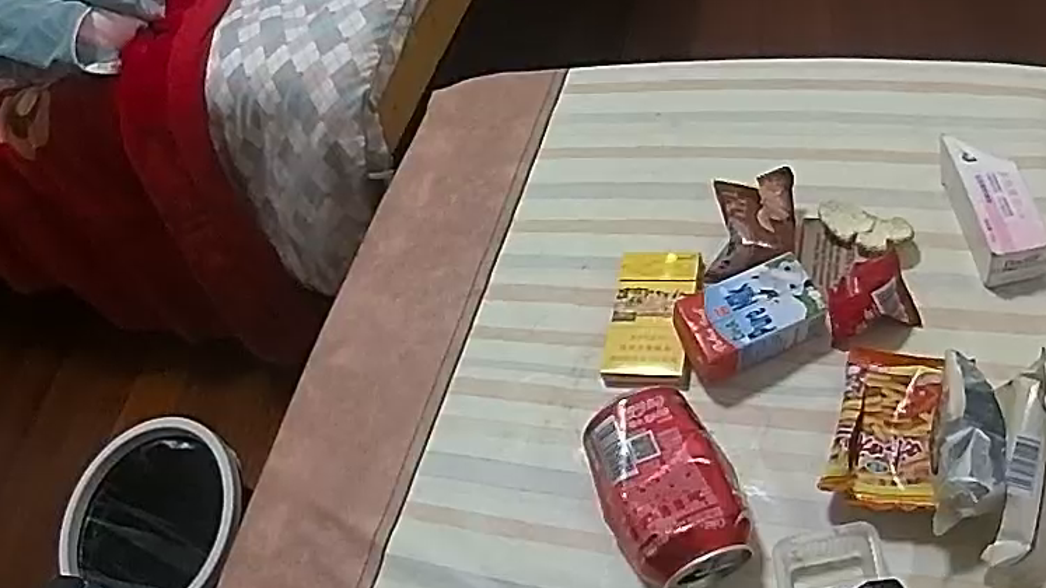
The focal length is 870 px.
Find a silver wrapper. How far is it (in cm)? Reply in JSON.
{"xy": [993, 452], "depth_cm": 38.0}
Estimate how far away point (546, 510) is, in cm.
52.5
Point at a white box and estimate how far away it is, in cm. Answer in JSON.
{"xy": [996, 210], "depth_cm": 48.2}
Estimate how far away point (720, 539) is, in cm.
42.5
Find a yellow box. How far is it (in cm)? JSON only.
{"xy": [650, 319], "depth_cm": 56.3}
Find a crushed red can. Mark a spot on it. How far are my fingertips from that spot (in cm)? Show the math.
Where the fingertips would meet: pixel (481, 577), depth ≈ 12.9 cm
Crushed red can: pixel (671, 494), depth ≈ 44.5 cm
Forward = object depth - fingertip depth = 44.5 - 12.9 = 31.6 cm
Right of the fingertips ≈ 10.3 cm
Down from the fingertips ≈ 4.6 cm
Straight-line distance = √(forward² + right² + down²) = √(31.6² + 10.3² + 4.6²) = 33.6 cm
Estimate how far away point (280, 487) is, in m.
0.614
